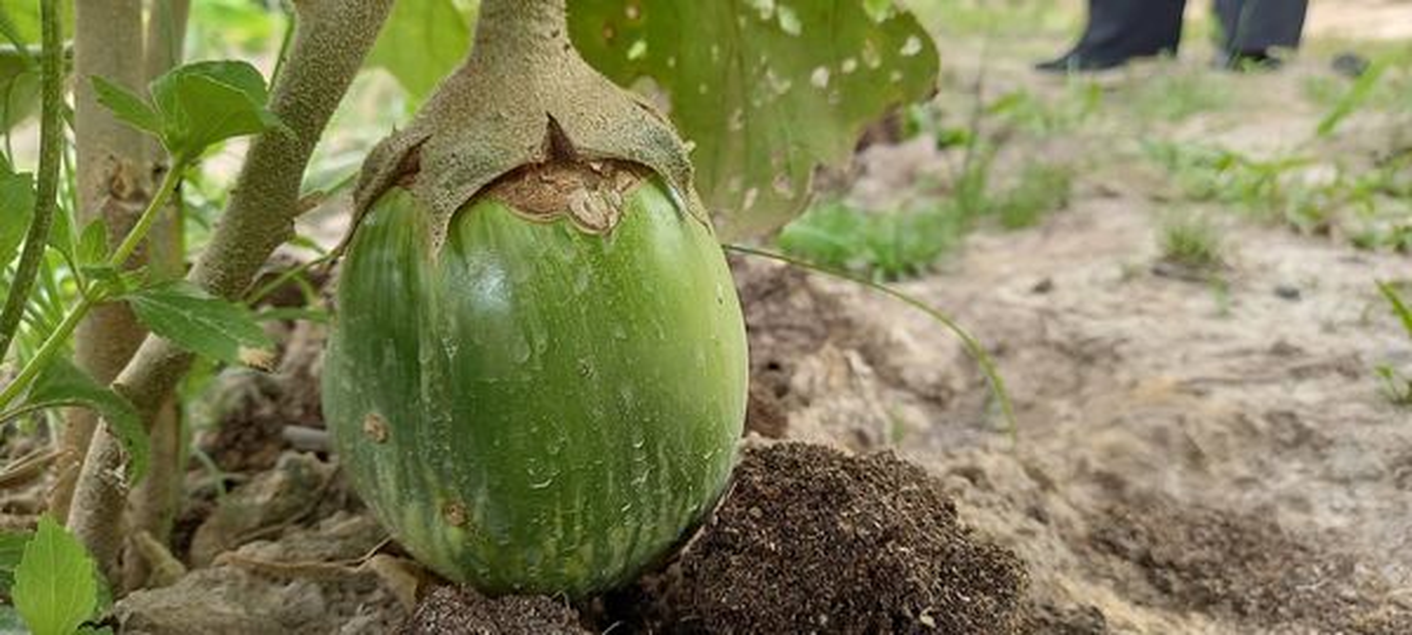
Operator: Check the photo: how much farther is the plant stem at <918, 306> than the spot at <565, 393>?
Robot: Approximately 103 mm.
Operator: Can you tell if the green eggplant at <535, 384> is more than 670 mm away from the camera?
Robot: No.
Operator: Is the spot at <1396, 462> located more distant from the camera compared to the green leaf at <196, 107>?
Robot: Yes.
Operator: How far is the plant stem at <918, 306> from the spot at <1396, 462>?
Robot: Around 159 mm.
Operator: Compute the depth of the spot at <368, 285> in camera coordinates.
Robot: Somewhere near 503 mm.
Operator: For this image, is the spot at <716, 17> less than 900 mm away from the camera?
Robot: Yes.
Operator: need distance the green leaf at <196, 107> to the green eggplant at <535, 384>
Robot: Best guess: 97 mm.
